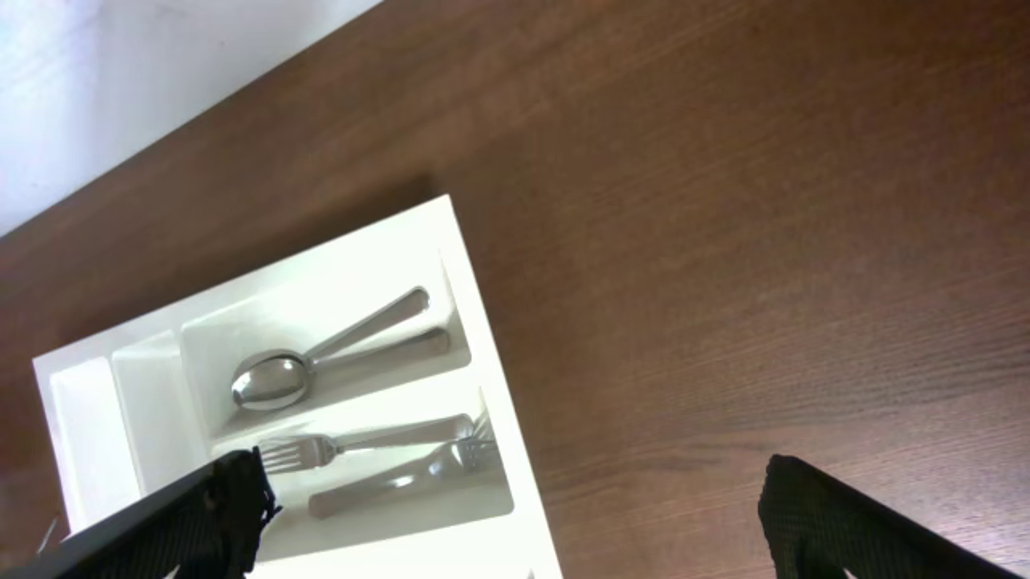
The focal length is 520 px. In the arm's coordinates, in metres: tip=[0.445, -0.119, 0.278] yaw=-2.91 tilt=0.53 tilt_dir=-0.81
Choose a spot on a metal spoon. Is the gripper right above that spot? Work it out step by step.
Metal spoon: pixel (274, 377)
Where the gripper would land: (626, 346)
Gap right in the image ≈ -0.284 m
Gap up in the image ≈ -0.034 m
Image right, in the arm's axes = (cos(yaw), sin(yaw)) = (cos(-2.91), sin(-2.91)) = (-0.973, -0.230)
Image up, in the arm's axes = (-sin(yaw), cos(yaw)) = (0.230, -0.973)
Move = gap right × image right + gap up × image up = -0.284 × (-0.973, -0.230) + (-0.034) × (0.230, -0.973) = (0.269, 0.098) m
Goal = tip + move = (0.445, -0.119) + (0.269, 0.098) = (0.714, -0.021) m
Distance to move = √(0.269² + 0.098²) = 0.286 m
Lined up (within 0.02 m)? 0.286 ≥ 0.02, so no
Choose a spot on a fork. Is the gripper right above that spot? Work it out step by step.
Fork: pixel (292, 452)
Where the gripper would land: (626, 346)
Gap right in the image ≈ -0.274 m
Gap up in the image ≈ -0.098 m
Image right, in the arm's axes = (cos(yaw), sin(yaw)) = (cos(-2.91), sin(-2.91)) = (-0.973, -0.230)
Image up, in the arm's axes = (-sin(yaw), cos(yaw)) = (0.230, -0.973)
Move = gap right × image right + gap up × image up = -0.274 × (-0.973, -0.230) + (-0.098) × (0.230, -0.973) = (0.244, 0.158) m
Goal = tip + move = (0.445, -0.119) + (0.244, 0.158) = (0.689, 0.039) m
Distance to move = √(0.244² + 0.158²) = 0.291 m
Lined up (within 0.02 m)? 0.291 ≥ 0.02, so no
